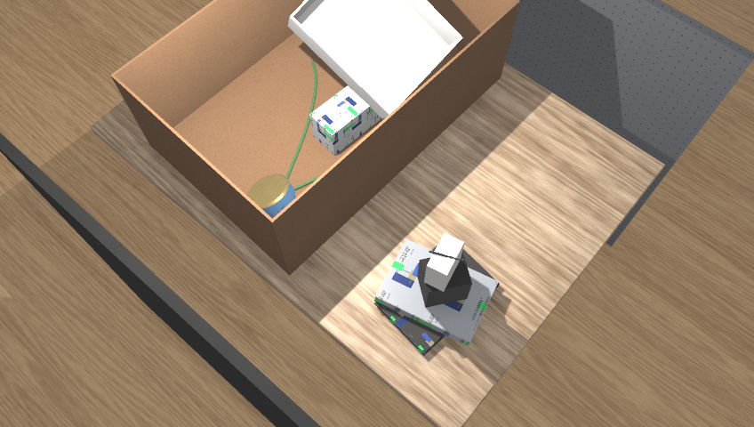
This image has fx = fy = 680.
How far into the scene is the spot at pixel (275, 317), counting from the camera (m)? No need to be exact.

Close to 2.0 meters.

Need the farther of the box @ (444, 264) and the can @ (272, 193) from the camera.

My answer is the can.

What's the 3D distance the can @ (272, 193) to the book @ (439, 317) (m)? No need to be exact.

Somewhere around 0.4 meters.

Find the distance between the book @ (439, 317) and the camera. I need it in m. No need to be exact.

About 1.1 meters from the camera.

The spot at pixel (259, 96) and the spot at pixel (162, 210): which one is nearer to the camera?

The nearer one is the spot at pixel (259, 96).

